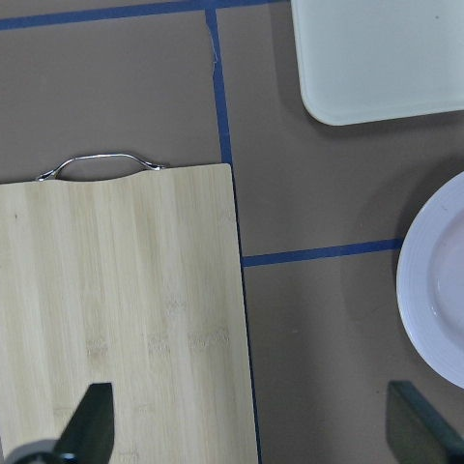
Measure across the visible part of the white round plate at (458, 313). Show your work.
True size ≈ 19.2 cm
Opposite edges: (457, 176), (457, 384)
Apparent size = 384 - 176 = 208 px
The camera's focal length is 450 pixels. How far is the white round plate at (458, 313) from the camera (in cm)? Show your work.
Depth = focal length * true size / apparent size = 450 * 19.2 / 208 = 41.5 cm
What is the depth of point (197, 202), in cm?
41.9
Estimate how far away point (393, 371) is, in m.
0.447
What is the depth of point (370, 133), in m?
0.425
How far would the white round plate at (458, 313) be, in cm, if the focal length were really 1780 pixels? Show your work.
Depth = focal length * true size / apparent size = 1780 * 19.2 / 208 = 164.3 cm
